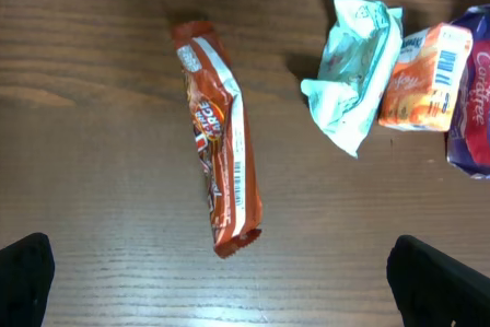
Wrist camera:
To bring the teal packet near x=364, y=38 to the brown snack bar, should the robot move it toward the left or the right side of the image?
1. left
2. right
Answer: 1
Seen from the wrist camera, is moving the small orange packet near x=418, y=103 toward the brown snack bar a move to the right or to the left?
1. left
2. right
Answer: 1
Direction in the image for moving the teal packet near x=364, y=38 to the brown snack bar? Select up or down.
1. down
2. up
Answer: 1
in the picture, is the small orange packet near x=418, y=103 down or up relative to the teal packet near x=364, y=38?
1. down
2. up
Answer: 1
